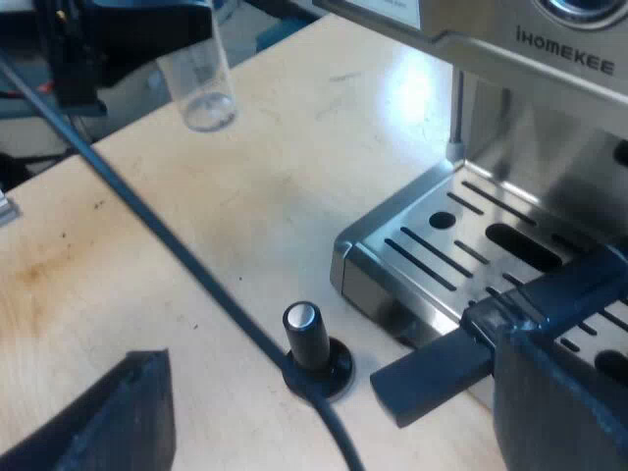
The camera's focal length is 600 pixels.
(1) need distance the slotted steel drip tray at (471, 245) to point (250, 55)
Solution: around 185.5cm
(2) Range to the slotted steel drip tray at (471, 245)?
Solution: around 40.8cm
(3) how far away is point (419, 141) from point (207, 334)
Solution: around 27.3cm
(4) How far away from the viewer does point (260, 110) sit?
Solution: around 65.9cm
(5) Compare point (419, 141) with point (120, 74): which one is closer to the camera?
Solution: point (120, 74)
